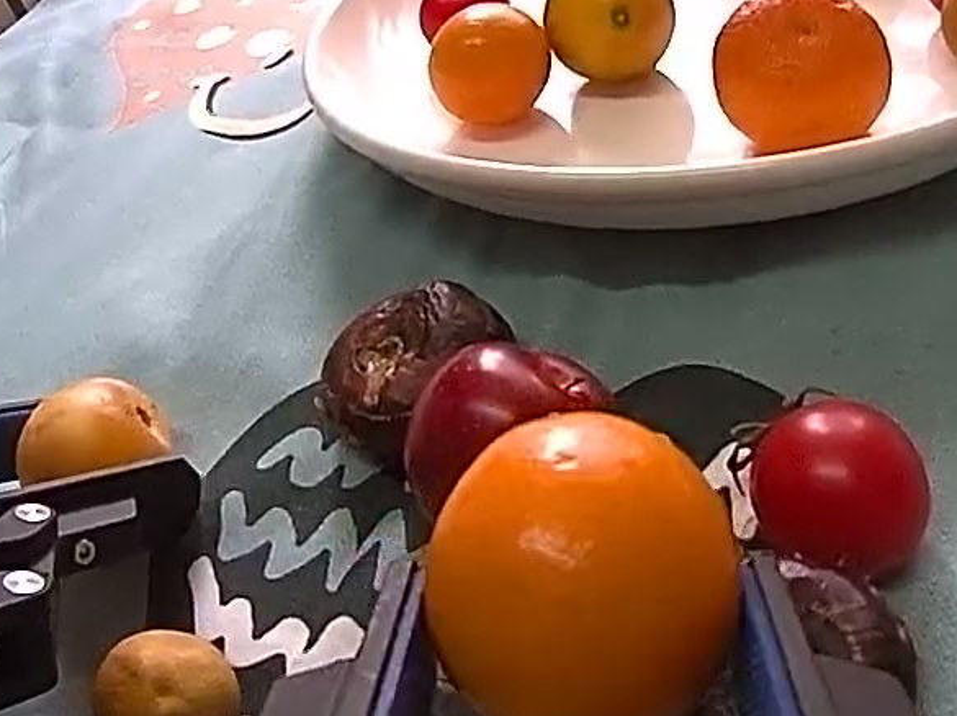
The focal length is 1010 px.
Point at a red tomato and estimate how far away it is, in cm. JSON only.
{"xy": [835, 474], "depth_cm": 15.7}
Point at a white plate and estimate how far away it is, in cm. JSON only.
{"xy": [663, 179], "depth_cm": 20.3}
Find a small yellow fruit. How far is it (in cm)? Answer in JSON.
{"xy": [162, 695], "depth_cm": 15.6}
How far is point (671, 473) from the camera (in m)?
0.11
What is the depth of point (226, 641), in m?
0.19
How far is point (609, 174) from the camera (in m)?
0.21
